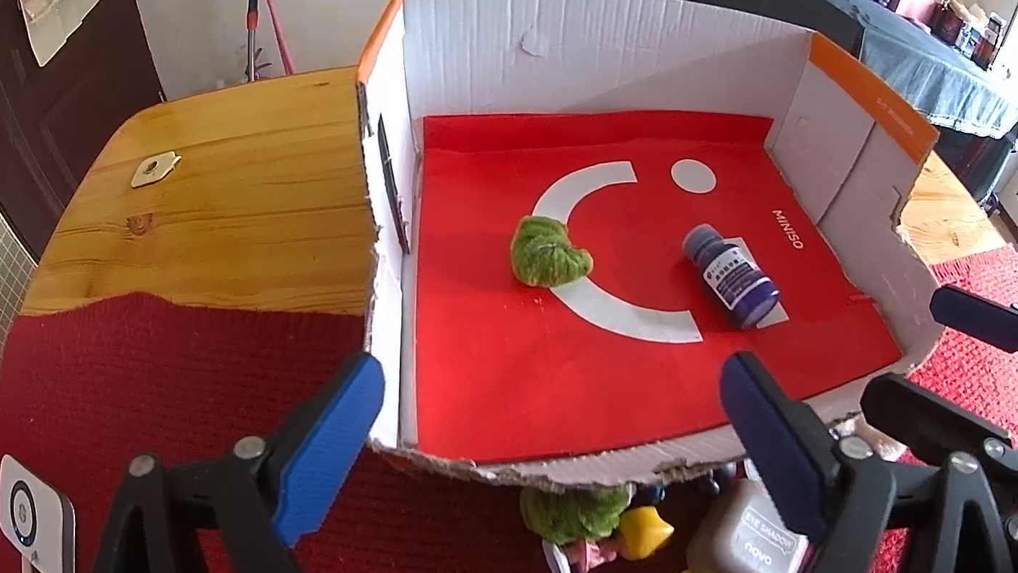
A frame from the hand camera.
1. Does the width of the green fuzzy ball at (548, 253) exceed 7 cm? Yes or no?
no
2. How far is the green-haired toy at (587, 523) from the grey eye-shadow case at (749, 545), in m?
0.067 m
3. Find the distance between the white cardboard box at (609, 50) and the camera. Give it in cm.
25.7 cm
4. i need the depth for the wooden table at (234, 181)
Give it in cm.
25.9 cm
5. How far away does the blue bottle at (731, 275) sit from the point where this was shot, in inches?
8.0 in
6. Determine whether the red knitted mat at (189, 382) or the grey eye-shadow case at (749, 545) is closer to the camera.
the grey eye-shadow case
